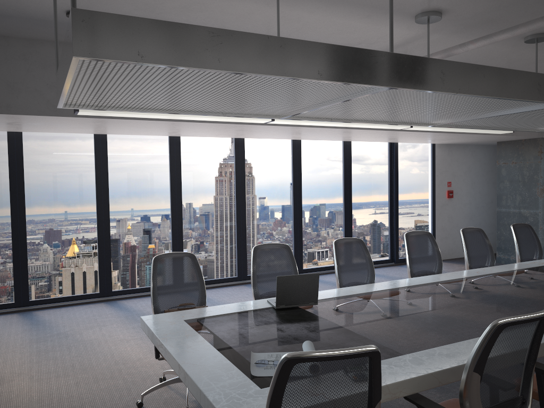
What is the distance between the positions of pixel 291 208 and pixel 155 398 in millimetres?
5242

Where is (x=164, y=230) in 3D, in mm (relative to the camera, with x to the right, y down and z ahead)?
(-1749, 430, 7698)

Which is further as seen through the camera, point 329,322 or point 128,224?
point 128,224

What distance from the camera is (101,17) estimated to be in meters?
1.92

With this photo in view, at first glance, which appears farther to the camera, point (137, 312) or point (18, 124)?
point (137, 312)

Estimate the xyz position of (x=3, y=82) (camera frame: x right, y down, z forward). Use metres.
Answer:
(-2.79, -1.27, 4.91)

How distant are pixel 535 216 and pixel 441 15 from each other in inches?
244

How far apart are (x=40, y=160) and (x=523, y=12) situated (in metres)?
6.33

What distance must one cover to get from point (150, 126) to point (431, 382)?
15.9 ft

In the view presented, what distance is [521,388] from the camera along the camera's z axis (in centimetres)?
240

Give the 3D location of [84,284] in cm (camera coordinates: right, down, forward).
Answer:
(-285, 122, 717)

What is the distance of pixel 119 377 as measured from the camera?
14.3 ft

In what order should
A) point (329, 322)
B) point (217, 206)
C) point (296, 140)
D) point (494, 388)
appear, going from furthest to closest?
point (296, 140) > point (217, 206) > point (329, 322) > point (494, 388)

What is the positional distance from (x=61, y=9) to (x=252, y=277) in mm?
2987

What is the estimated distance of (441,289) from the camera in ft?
14.5

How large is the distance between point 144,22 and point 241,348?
1.95 meters

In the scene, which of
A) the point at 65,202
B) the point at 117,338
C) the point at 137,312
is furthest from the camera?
the point at 65,202

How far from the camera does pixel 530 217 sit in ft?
30.2

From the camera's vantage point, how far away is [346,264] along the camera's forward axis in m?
4.92

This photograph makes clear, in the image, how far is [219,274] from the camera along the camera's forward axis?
8.16 metres

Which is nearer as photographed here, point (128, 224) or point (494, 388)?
point (494, 388)

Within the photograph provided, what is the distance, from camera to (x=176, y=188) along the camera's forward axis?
774cm

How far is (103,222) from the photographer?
725 cm
